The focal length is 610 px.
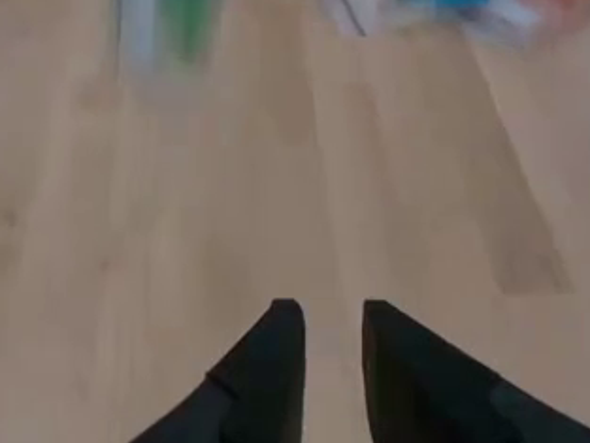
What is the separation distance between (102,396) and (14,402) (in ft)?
0.133

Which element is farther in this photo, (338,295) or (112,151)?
(112,151)

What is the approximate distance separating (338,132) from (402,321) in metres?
0.318

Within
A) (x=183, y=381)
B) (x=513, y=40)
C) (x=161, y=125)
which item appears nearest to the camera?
(x=183, y=381)

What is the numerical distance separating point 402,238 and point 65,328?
0.625 ft

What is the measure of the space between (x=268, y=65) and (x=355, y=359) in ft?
0.759

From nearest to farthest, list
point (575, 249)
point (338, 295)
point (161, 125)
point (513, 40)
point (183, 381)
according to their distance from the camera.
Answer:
point (183, 381), point (338, 295), point (575, 249), point (161, 125), point (513, 40)

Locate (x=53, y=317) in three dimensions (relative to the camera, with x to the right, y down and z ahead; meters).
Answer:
(-0.123, 0.049, 0.309)

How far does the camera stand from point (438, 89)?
438 mm

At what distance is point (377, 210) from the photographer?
0.367 meters

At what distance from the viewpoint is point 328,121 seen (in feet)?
1.344

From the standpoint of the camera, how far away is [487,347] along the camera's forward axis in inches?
12.47

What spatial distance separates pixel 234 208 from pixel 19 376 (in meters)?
0.145

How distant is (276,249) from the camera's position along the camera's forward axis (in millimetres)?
345

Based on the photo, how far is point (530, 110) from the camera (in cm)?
43.2

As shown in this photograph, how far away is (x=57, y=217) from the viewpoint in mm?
347

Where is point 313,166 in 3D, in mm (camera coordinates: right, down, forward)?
(12, -34, 385)

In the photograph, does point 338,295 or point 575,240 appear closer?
point 338,295

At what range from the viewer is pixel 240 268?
33.6 centimetres

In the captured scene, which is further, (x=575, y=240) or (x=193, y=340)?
(x=575, y=240)

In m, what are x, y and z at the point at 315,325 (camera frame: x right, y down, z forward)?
(0.011, 0.054, 0.318)

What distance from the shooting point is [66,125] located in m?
0.392

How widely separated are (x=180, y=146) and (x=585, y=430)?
13.66 inches
